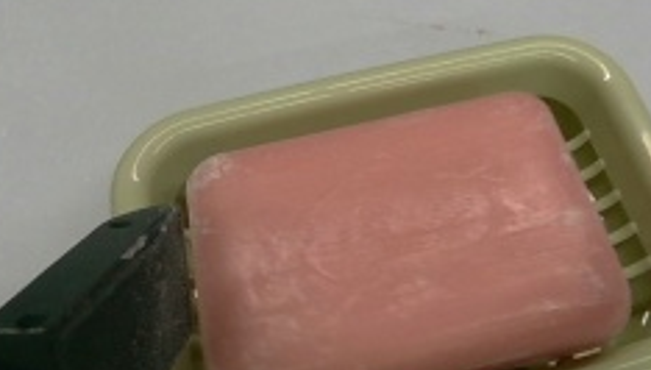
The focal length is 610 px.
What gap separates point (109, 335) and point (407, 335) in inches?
2.01

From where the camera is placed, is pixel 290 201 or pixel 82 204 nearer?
pixel 290 201

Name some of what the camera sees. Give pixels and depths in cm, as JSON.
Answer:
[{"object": "pink soap", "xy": [402, 254], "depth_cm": 10.9}]

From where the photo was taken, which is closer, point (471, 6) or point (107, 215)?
point (107, 215)

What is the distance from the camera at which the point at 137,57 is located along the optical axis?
19.5 centimetres

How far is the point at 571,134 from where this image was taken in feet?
0.489

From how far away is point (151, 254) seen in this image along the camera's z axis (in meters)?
0.083

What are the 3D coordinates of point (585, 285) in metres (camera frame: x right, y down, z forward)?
(0.046, 0.018, 0.104)

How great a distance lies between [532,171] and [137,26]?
141 mm

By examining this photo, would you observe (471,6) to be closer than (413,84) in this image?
No

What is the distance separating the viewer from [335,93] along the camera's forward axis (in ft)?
0.469

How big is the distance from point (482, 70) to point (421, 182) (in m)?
0.045

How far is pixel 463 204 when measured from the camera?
0.112m

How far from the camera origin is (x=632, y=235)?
13.2 cm

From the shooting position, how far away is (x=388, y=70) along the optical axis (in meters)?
0.145

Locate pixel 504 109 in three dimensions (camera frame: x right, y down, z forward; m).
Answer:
(0.037, -0.015, 0.121)

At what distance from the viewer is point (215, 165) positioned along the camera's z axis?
0.122 meters

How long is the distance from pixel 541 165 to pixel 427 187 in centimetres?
2.3
